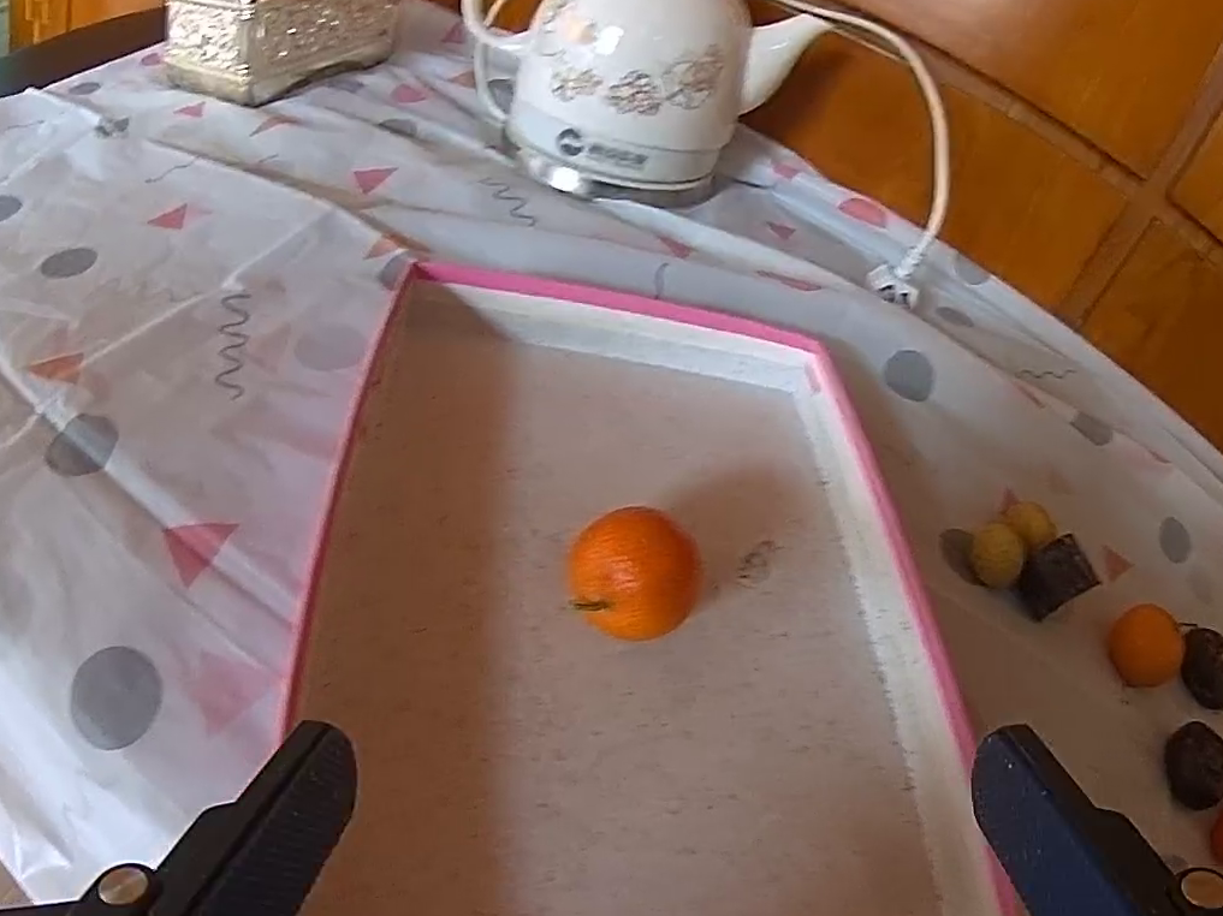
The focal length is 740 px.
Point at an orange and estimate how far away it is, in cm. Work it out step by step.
Position in the image: (631, 564)
Endpoints: (634, 506), (634, 640)
Apparent size = 640 - 506 = 134 px
Physical size ≈ 3.8 cm
Distance from the camera = focal length · physical size / apparent size = 740 · 3.8 / 134 = 21.0 cm
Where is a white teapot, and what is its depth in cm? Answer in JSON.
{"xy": [639, 70], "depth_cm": 37.2}
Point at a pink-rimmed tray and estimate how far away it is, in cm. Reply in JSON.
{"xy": [684, 894], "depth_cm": 17.6}
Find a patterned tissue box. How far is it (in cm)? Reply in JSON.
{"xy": [257, 27], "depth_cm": 36.9}
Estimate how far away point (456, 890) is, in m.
0.159
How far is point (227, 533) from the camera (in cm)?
20.3
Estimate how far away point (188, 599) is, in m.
0.184
